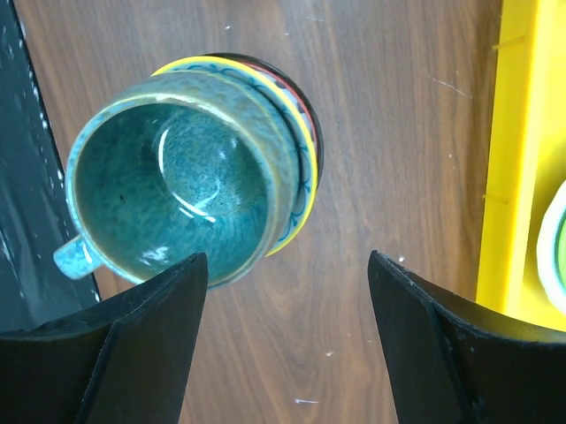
Measured at the fingertips, my distance to the yellow tray at x=527, y=149 is 21.3 cm.
With respect to the gripper tips, the lateral displacement of the glazed teal ceramic mug at x=183, y=170 is 6.6 cm to the left.
